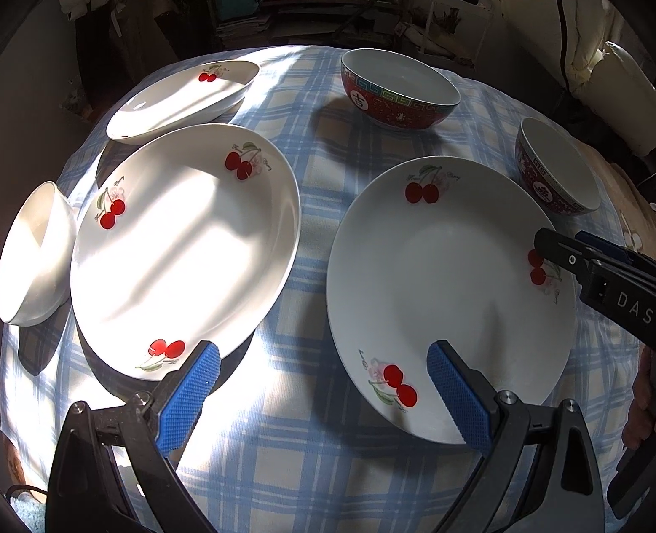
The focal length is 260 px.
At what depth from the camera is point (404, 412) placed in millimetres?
120

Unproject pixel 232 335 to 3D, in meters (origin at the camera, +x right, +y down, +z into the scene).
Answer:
(-0.048, 0.035, 0.121)

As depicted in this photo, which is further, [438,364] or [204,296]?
[204,296]

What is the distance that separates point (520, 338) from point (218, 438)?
0.215 meters

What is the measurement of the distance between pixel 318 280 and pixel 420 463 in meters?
0.138

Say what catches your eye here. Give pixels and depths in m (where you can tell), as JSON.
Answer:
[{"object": "white bowl", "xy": [33, 257]}, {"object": "smaller cherry plate", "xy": [180, 101], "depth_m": 0.238}]

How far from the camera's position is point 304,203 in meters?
0.174

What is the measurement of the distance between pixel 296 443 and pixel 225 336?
0.251 ft

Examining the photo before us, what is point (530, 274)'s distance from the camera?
0.161 m

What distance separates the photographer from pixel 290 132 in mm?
195

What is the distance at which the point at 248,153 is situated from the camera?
0.172 metres

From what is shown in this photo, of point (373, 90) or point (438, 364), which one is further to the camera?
point (373, 90)

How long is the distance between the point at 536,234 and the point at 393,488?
21.0 centimetres

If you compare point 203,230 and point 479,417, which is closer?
point 479,417

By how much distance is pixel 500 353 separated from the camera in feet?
0.472

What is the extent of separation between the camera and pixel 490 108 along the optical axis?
0.246 metres

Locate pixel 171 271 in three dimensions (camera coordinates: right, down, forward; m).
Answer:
(-0.109, 0.004, 0.159)

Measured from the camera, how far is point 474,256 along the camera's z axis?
168mm
